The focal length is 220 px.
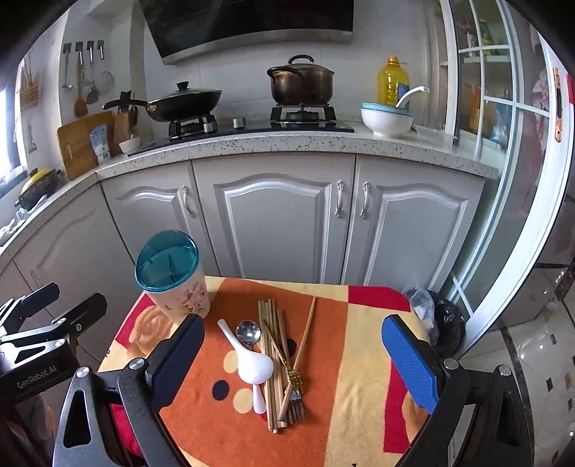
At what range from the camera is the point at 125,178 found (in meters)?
0.566

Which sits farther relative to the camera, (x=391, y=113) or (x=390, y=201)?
(x=390, y=201)

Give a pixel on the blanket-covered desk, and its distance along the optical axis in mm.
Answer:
(363, 359), 309 mm

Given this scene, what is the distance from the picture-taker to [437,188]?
50.7cm

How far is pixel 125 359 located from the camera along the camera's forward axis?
0.296 metres

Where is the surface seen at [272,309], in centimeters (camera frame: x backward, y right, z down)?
(-39.6, -3.1, 9.9)

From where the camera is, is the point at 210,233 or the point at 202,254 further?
the point at 202,254

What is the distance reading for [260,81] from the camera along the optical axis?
2.630 feet

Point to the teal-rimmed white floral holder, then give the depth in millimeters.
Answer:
(176, 284), 296 millimeters

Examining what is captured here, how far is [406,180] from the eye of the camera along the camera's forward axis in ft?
1.672

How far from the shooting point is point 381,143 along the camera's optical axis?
44.0cm

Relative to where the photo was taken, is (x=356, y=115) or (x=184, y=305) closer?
(x=184, y=305)

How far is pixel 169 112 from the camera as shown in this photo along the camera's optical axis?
582 millimetres

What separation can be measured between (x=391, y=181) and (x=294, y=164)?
0.859 ft

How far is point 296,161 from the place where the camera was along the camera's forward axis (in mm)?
518

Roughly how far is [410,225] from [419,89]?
15.84 inches

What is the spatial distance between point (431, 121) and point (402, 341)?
117.5cm

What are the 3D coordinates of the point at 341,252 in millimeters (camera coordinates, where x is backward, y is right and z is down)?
(-686, 163, -10)

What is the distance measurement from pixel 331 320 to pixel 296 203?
0.342 meters
